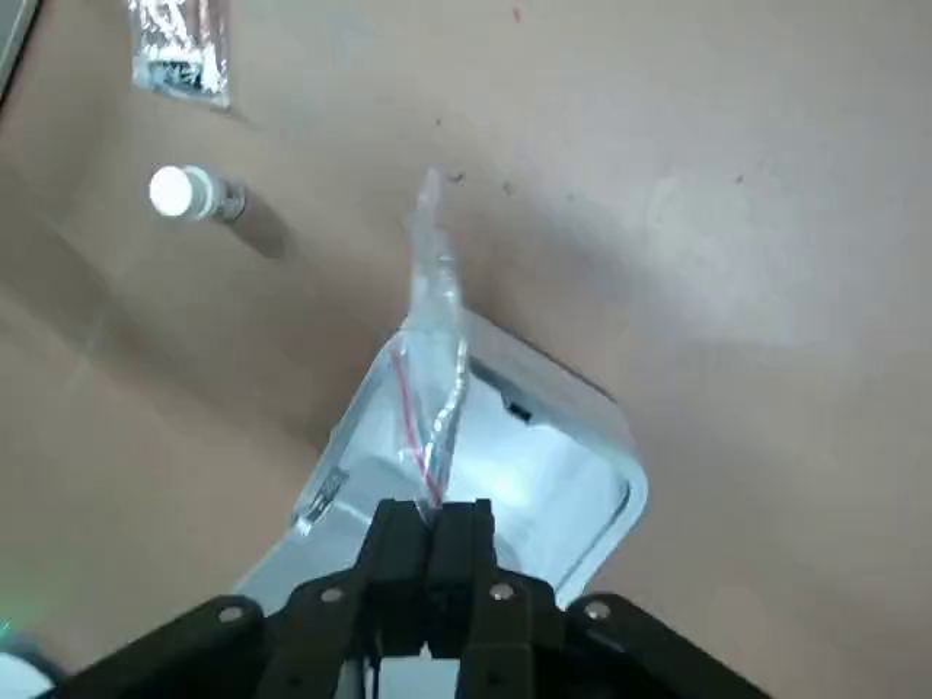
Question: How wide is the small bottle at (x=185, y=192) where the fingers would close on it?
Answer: about 1.4 inches

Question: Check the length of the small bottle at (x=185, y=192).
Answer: about 2.6 inches

